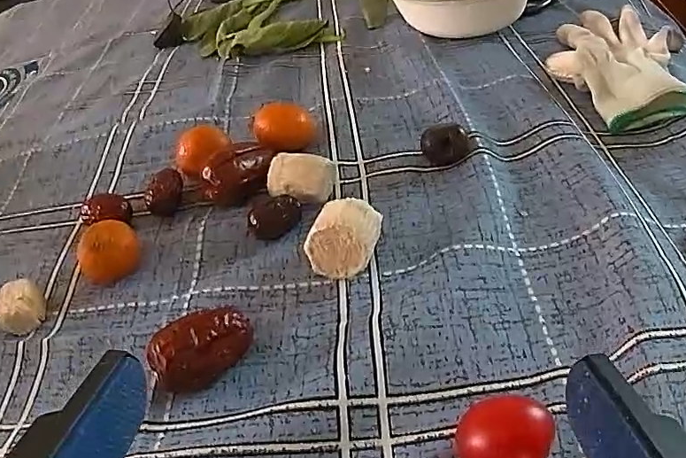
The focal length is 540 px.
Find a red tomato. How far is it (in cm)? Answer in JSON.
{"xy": [504, 438], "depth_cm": 15.5}
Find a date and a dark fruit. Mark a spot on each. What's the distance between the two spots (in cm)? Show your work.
Date: at (188, 353), depth ≈ 19.4 cm
Dark fruit: at (444, 142), depth ≈ 29.3 cm
Difference across the image ≈ 14.4 cm
Depth difference = 29.3 − 19.4 = 9.9 cm
Total distance = √(difference across the image² + depth difference²) = √(14.4² + 9.9²) = 17.5 cm
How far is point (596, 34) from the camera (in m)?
0.393
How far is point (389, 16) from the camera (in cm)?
47.9
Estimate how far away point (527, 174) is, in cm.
29.2
